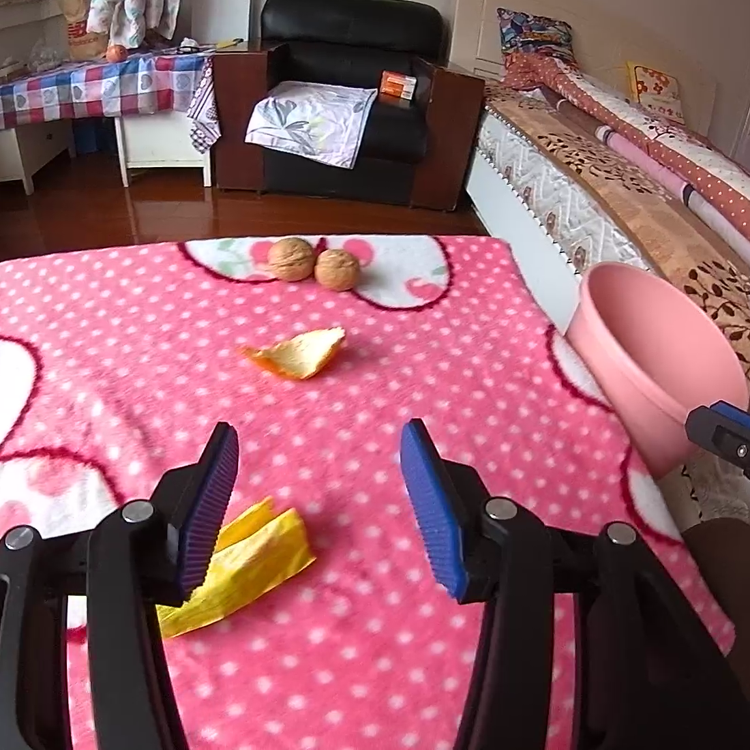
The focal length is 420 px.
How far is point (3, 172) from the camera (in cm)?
140.7
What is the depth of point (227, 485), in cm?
10.5
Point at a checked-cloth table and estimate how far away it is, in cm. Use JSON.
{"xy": [80, 91], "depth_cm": 118.8}
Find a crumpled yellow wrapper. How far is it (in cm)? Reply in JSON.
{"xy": [251, 566], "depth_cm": 16.5}
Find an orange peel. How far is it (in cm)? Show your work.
Pixel: (296, 354)
Opposite edges: (258, 367), (339, 348)
Apparent size = sqrt((339 - 258)**2 + (367 - 348)**2) = 83 px
Physical size ~ 5.5 cm
Depth = focal length * physical size / apparent size = 420 * 5.5 / 83 = 27.8 cm
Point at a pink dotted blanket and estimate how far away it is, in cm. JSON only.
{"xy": [108, 355], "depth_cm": 27.0}
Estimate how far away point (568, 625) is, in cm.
15.5
